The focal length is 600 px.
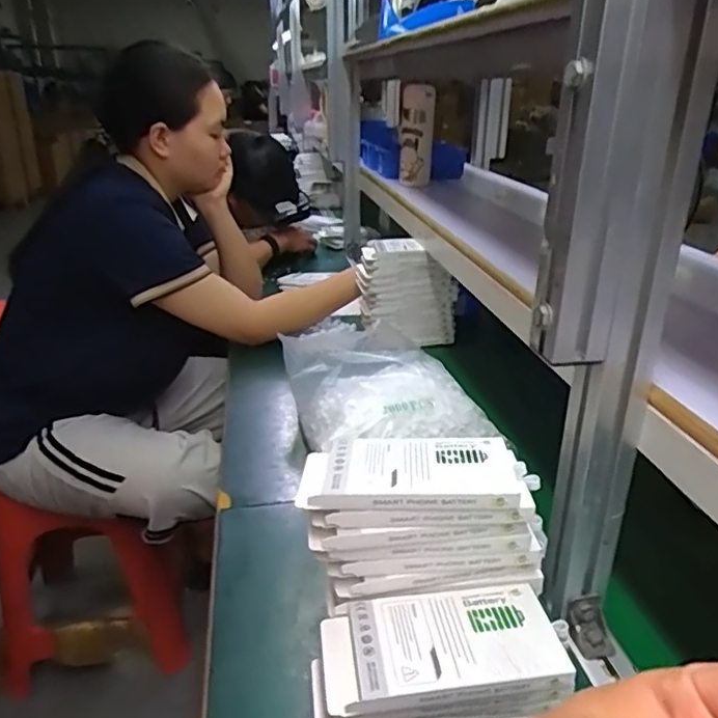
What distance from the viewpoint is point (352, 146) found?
1476 mm

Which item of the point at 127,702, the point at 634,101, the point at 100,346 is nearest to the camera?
the point at 634,101

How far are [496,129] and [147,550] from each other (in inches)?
48.16

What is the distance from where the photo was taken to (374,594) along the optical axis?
42.7 centimetres

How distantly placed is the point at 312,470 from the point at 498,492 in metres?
0.136

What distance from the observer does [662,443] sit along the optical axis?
1.448 ft

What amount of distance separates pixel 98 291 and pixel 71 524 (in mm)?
417

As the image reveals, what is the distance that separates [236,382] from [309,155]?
153.1cm

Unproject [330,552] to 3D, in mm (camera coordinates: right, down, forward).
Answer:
(-20, 134, 416)

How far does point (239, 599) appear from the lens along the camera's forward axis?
21.57 inches

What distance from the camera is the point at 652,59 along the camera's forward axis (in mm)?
343

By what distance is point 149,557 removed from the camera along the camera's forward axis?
1.176 metres

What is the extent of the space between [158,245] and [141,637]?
781 mm

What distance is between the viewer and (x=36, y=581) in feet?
4.626

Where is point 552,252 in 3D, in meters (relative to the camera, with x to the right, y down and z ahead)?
(0.128, -0.070, 0.399)

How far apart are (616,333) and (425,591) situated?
227 millimetres

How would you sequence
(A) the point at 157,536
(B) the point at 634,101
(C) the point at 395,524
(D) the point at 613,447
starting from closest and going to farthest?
(B) the point at 634,101 → (C) the point at 395,524 → (D) the point at 613,447 → (A) the point at 157,536

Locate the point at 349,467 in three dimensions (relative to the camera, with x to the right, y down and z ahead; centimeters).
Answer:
(-0.7, 7.8, 43.2)

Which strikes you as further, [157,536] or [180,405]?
[180,405]

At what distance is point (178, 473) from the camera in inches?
34.88

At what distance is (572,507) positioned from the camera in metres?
0.475

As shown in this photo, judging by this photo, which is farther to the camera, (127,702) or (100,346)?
(127,702)

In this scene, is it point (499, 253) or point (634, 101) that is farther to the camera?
point (499, 253)
